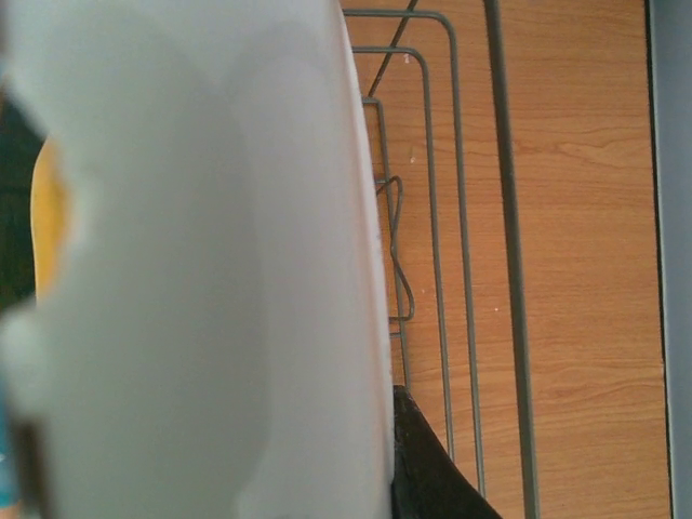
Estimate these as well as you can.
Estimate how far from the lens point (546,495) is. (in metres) approx. 0.314 metres
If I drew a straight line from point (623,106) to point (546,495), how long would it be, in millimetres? approx. 315 millimetres
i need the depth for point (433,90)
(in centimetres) approx. 32.1 centimetres
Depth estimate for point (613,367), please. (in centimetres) approx. 32.9 centimetres
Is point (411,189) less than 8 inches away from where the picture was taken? no
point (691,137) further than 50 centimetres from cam no
